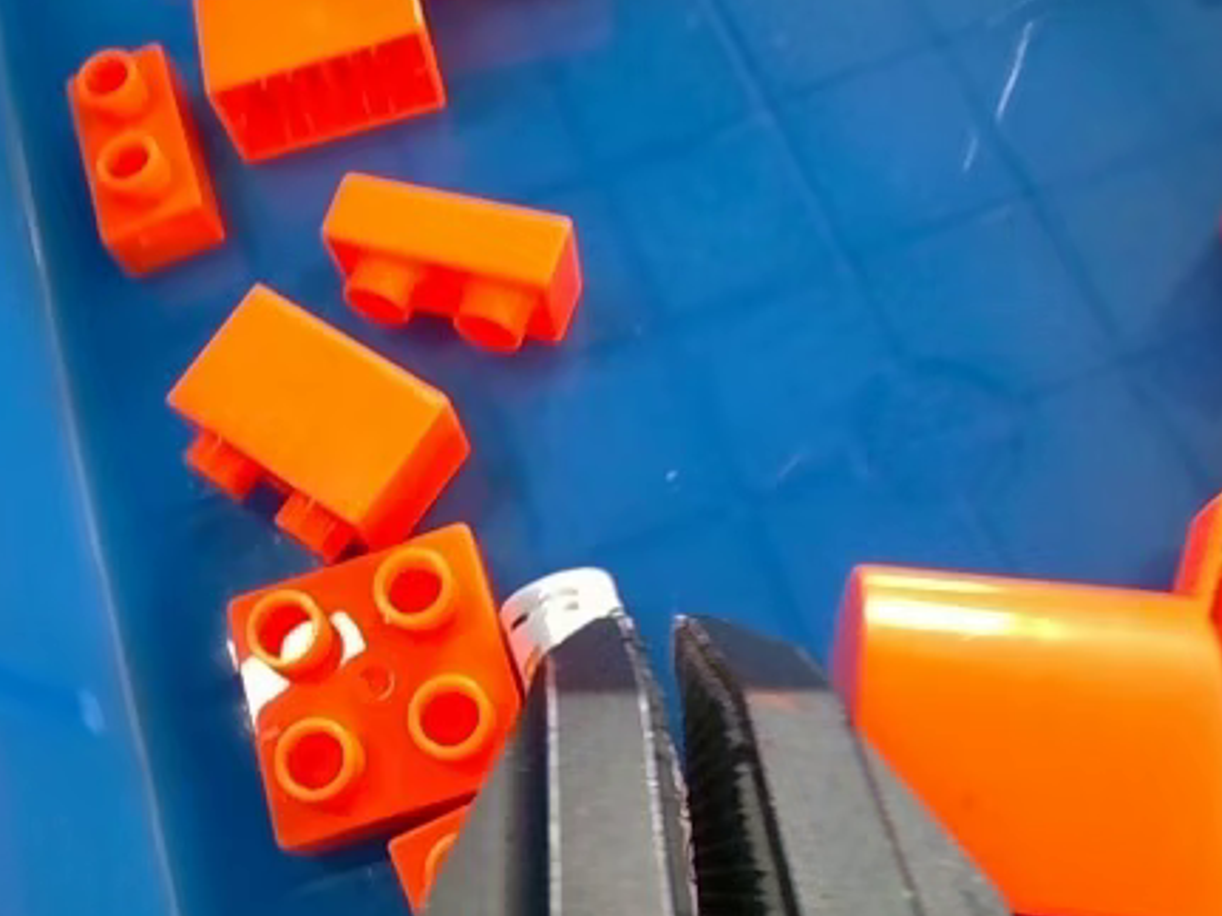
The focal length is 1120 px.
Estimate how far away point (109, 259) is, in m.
0.17
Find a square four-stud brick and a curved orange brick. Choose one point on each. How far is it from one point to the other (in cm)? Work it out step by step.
Square four-stud brick: at (370, 701), depth ≈ 13.0 cm
Curved orange brick: at (1044, 750), depth ≈ 10.0 cm
Offset across the image ≈ 6.4 cm
Depth offset = 13.0 - 10.0 = 3.0 cm
Distance = √(offset across the image² + depth offset²) = √(6.4² + 3.0²) = 7.1 cm
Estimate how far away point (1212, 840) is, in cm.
9.8
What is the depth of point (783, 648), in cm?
9.0
